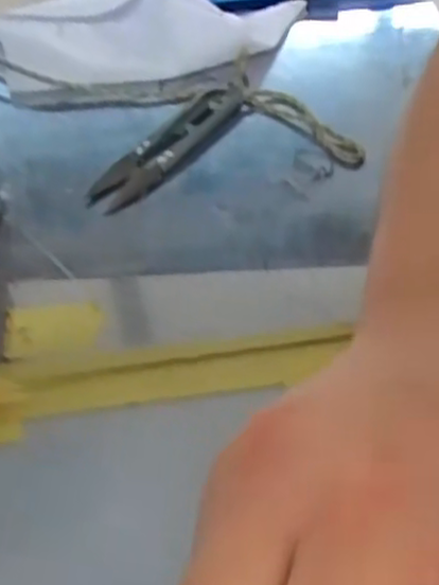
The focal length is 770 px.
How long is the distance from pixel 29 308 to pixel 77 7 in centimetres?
19.8

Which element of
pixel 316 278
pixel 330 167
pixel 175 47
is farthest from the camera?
pixel 175 47

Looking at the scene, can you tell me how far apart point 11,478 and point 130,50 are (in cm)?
24.3

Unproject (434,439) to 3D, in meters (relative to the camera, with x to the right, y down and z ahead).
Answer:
(0.044, 0.030, 0.152)

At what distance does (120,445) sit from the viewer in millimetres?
293

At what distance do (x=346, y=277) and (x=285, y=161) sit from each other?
0.078 m

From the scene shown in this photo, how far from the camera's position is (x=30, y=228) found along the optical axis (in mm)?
364

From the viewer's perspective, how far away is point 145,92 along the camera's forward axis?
1.385ft

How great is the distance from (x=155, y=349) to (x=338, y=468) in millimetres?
178

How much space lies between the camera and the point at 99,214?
0.367 m

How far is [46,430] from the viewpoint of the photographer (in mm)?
297

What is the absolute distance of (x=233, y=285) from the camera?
33.7 centimetres

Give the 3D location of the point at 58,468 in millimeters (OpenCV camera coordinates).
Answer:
(-58, 65, 288)

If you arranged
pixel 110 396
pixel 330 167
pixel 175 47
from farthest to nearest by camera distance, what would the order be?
pixel 175 47, pixel 330 167, pixel 110 396

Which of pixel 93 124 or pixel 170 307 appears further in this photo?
pixel 93 124

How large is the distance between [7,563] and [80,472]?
1.54 inches

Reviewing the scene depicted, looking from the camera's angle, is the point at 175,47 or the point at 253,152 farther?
the point at 175,47

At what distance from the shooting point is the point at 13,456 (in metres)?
0.292

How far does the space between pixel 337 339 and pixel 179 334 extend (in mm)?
66

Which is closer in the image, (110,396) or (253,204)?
(110,396)

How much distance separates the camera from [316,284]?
0.337 metres

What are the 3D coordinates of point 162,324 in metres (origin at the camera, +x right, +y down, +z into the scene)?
(-0.023, 0.014, 0.325)

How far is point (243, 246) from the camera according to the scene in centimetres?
35.6
